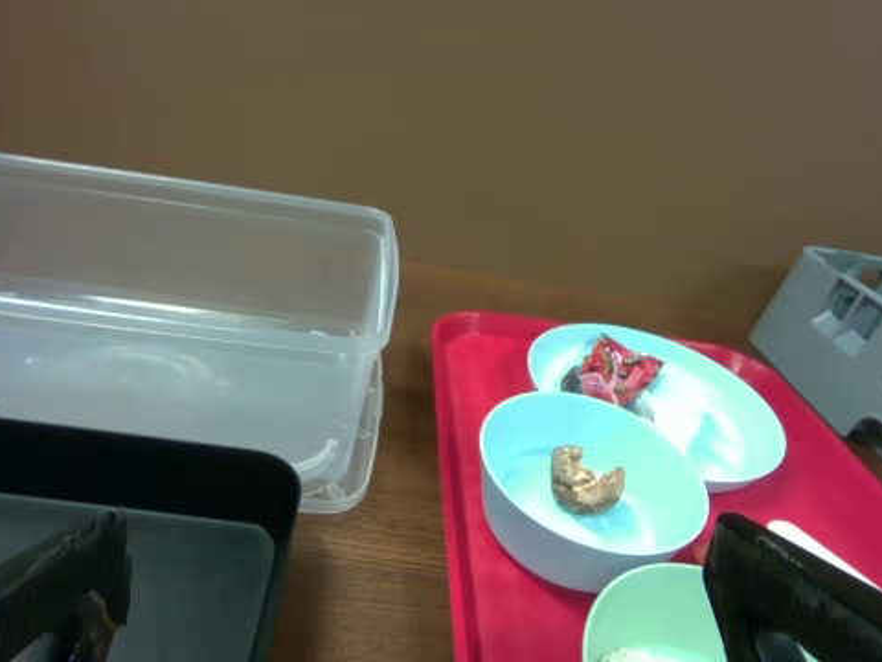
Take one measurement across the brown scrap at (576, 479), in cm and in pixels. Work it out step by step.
Physical size ≈ 3.8 cm
Edge pixels: (552, 467), (616, 499)
Size in the image = √((616 - 552)² + (499 - 467)²) = 72 px
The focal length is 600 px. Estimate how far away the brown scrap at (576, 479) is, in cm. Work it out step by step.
Distance from the camera = focal length × physical size / size in the image = 600 × 3.8 / 72 = 31.7 cm
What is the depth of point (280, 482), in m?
0.284
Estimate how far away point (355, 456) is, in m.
0.349
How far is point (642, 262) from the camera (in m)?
0.615
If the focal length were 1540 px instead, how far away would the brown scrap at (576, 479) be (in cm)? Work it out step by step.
Distance from the camera = focal length × physical size / size in the image = 1540 × 3.8 / 72 = 81.3 cm
